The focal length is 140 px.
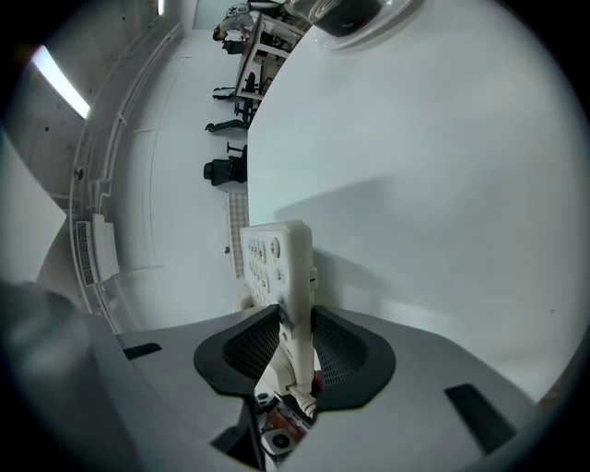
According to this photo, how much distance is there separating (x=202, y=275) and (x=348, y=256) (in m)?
2.793

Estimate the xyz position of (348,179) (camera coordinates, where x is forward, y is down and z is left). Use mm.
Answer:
(127, -57, -53)

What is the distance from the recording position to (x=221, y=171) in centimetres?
208.6

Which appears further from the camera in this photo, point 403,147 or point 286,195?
point 286,195

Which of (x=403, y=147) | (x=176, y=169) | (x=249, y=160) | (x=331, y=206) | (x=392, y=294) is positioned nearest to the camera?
(x=403, y=147)

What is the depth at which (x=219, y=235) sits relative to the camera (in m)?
2.326

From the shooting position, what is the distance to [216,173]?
6.762 feet

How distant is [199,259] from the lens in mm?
2171

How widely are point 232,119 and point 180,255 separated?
2.762 metres

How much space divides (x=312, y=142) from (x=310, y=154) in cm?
1.6

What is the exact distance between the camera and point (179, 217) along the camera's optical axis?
1958mm

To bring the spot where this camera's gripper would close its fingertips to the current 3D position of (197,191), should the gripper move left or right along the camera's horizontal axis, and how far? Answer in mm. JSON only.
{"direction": "left", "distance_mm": 1699}

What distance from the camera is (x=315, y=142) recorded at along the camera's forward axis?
0.509 feet

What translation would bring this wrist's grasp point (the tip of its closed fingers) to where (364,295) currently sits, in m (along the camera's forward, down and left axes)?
(0.020, 0.007, -0.077)

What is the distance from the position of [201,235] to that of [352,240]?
2658mm

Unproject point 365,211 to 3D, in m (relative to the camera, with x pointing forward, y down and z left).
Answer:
(0.118, -0.023, -0.064)

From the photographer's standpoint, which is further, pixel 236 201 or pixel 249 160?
pixel 236 201

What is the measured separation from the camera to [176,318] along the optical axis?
6.305 feet

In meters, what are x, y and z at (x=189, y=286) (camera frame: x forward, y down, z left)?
(2.083, 0.906, 1.927)

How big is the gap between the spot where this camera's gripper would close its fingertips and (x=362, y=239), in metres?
0.088

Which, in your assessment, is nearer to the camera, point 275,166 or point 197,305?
point 275,166

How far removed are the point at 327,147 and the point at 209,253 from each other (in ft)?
8.781

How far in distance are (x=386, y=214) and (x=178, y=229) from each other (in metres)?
2.795

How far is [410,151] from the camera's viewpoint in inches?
2.97

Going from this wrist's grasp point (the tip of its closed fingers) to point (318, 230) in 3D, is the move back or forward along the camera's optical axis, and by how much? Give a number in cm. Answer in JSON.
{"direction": "forward", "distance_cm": 6.8}

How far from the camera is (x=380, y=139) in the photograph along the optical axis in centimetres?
9.3

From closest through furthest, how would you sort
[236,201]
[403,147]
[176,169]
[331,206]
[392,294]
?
[403,147], [392,294], [331,206], [236,201], [176,169]
